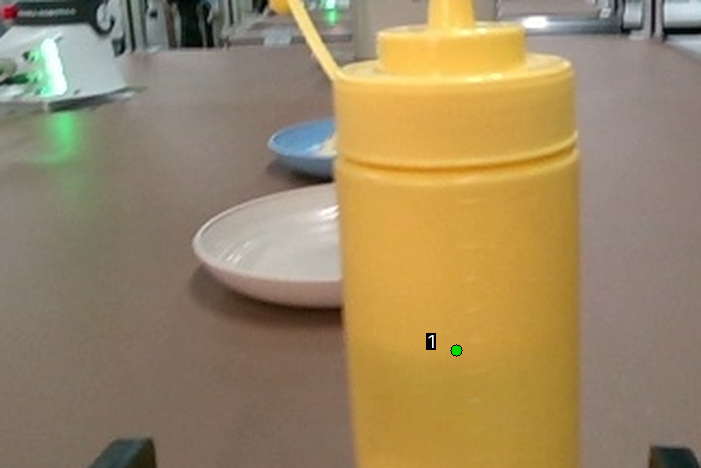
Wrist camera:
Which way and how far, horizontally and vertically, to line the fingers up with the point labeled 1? 1 centimetre to the right, then 1 centimetre up
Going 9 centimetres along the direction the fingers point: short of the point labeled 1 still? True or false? false
